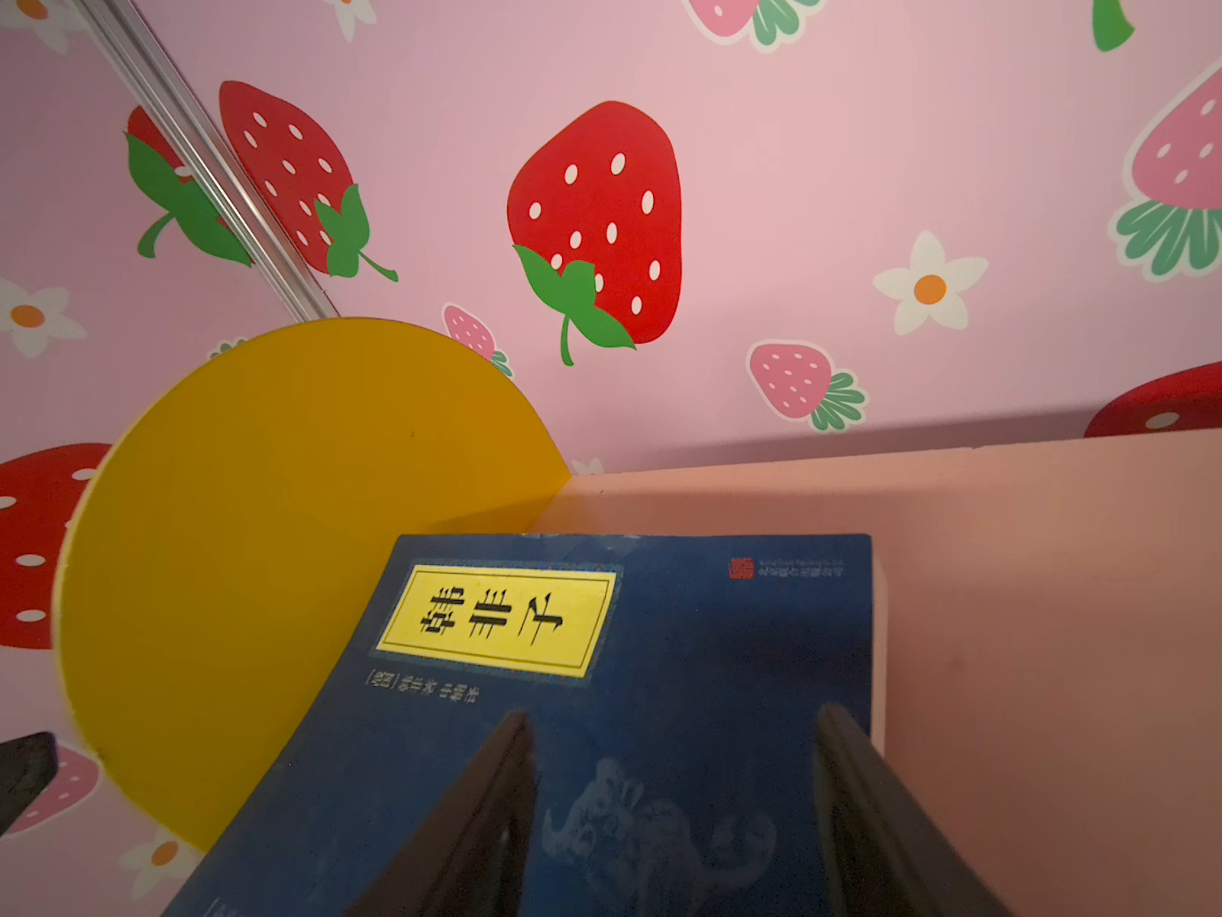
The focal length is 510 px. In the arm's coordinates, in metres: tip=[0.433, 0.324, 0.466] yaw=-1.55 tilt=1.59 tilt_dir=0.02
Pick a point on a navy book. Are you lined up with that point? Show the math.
Navy book: at (704, 675)
Spot straight below the gripper: (719, 831)
Error right in the image ≈ 0.002 m
Error up in the image ≈ 0.030 m
Image right, in the arm's axes = (cos(yaw), sin(yaw)) = (cos(-1.55), sin(-1.55)) = (0.021, -1.000)
Image up, in the arm's axes = (-sin(yaw), cos(yaw)) = (1.000, 0.021)
Move = error right * image right + error up * image up = 0.002 * (0.021, -1.000) + 0.030 * (1.000, 0.021) = (0.030, -0.001) m
Goal = tip + move = (0.433, 0.324) + (0.030, -0.001) = (0.463, 0.323) m
Length of the move = sqrt(0.030^2 + (-0.001)^2) = 0.030 m
Lined up (within 0.02 m)? 0.030 >= 0.02, so no
